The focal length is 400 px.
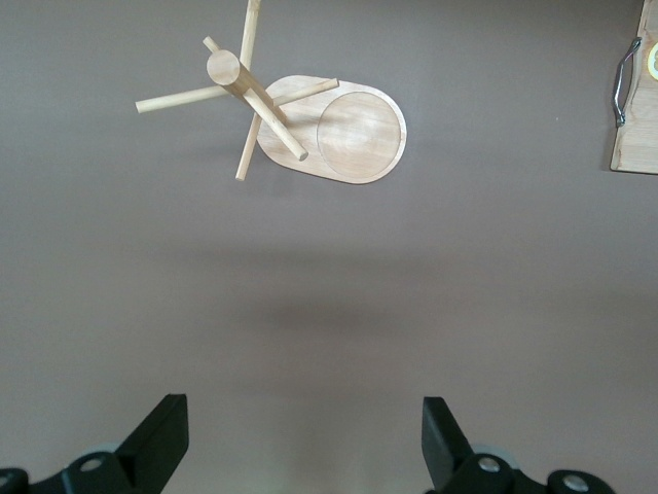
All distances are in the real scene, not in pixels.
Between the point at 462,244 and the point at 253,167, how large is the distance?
0.33 m

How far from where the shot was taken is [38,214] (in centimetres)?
58.9

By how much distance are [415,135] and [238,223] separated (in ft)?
0.95

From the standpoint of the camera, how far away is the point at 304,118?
553 millimetres

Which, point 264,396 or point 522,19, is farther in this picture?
point 264,396

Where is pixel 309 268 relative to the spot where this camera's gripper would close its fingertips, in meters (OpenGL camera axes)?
(-0.023, 0.037, -0.443)

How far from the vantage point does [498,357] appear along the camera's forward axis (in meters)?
0.64

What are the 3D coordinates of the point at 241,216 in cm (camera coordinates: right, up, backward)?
(-13.5, 5.2, -59.1)

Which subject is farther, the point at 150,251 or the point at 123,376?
the point at 123,376

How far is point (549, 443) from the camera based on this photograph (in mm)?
671

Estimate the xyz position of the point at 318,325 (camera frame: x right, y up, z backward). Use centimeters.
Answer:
(-2.2, -11.6, -62.6)

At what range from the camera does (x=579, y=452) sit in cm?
67.5

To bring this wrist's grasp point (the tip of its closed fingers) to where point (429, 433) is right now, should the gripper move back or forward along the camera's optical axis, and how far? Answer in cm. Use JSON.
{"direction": "back", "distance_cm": 2.6}

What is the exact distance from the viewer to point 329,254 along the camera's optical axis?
0.60 meters

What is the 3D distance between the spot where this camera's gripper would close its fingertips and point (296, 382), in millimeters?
508

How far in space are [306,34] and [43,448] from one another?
2.586 feet

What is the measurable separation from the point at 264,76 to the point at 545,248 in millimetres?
482

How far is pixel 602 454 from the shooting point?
2.218ft

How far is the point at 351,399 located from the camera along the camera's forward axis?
65.4cm

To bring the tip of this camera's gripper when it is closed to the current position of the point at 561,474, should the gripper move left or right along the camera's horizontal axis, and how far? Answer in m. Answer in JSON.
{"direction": "right", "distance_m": 0.067}

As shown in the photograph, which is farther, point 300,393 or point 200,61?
point 300,393

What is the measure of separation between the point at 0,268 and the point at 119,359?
0.23m

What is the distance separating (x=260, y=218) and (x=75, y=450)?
51.7cm

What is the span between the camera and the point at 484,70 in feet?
1.80

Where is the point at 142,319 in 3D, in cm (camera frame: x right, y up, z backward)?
(-29.9, -10.7, -62.5)
